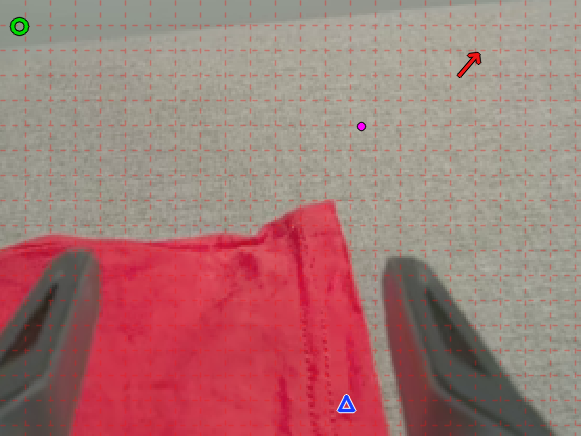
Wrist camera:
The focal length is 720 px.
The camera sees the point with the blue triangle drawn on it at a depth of 18.1 cm.
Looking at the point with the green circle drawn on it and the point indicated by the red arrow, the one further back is the point with the green circle drawn on it.
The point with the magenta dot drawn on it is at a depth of 28.2 cm.
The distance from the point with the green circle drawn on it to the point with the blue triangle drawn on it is 52.0 cm.
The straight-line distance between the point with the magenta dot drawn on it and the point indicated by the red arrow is 8.7 cm.
